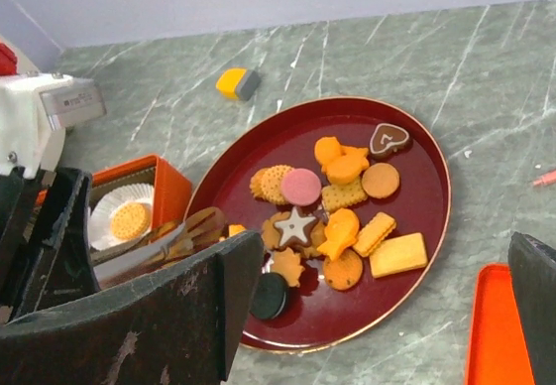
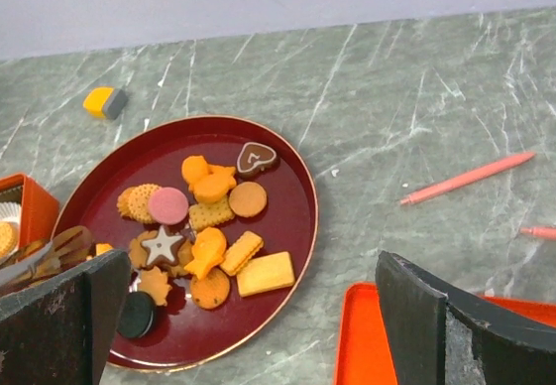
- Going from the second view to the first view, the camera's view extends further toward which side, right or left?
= left
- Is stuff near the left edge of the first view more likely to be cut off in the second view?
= yes
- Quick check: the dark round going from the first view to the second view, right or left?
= left
